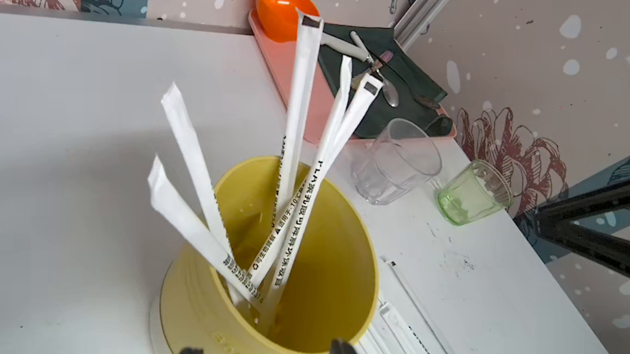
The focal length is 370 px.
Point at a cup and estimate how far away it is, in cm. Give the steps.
Position in the image: (399, 162)
Endpoints: (354, 184), (429, 138)
Apparent size = sqrt((429 - 354)^2 + (184 - 138)^2) = 88 px
Physical size: about 11.4 cm
Distance from the camera = focal length * physical size / apparent size = 370 * 11.4 / 88 = 47.9 cm
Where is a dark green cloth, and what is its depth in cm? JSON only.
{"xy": [402, 71], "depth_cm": 74.7}
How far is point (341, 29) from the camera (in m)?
0.729
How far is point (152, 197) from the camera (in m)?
0.134
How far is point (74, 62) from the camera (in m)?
0.414
